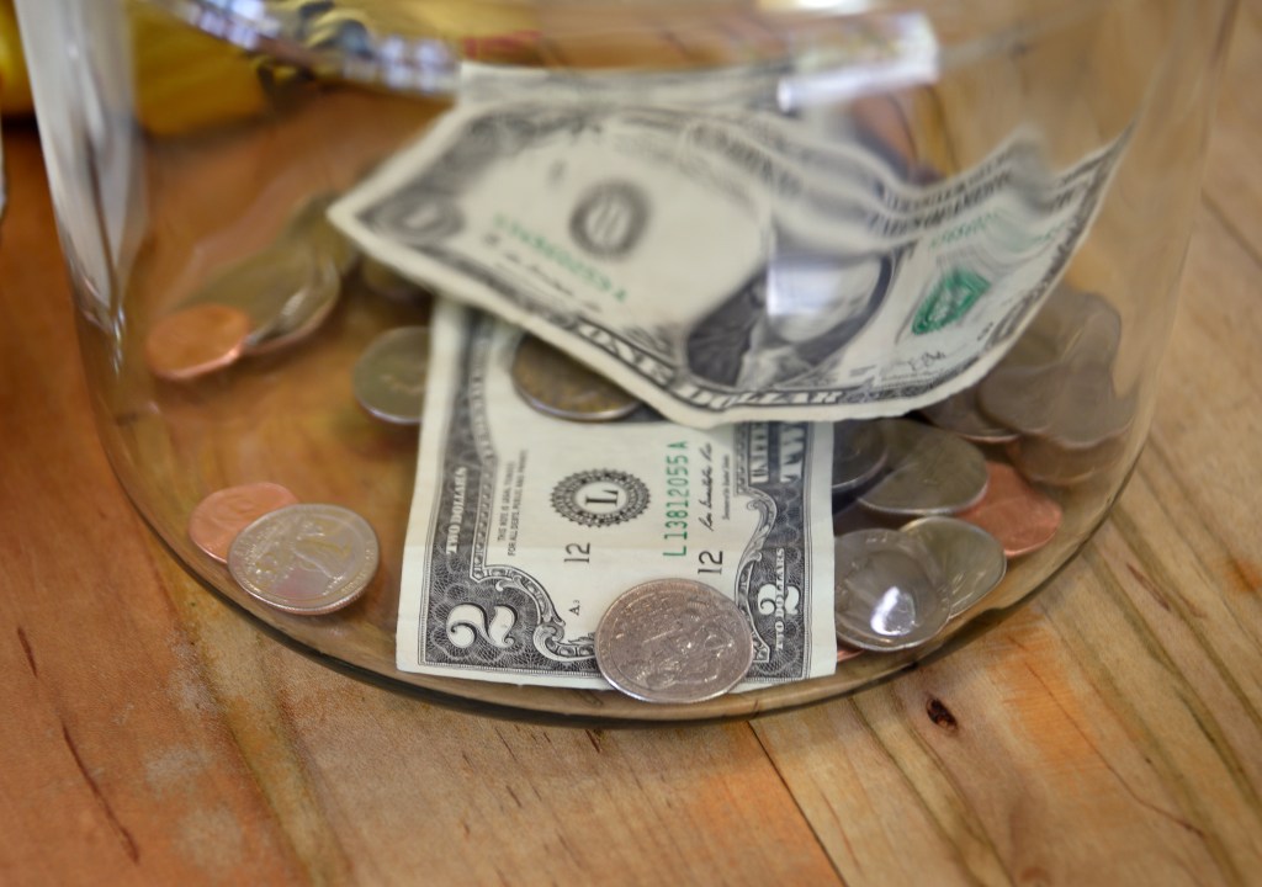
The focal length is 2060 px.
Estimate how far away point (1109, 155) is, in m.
0.311
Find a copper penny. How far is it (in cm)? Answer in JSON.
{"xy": [233, 515], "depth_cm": 31.3}
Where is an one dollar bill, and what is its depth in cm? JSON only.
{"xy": [728, 253], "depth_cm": 35.4}
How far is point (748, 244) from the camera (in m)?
0.352
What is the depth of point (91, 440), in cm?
33.0
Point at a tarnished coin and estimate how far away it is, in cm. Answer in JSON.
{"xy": [1059, 403], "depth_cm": 32.5}
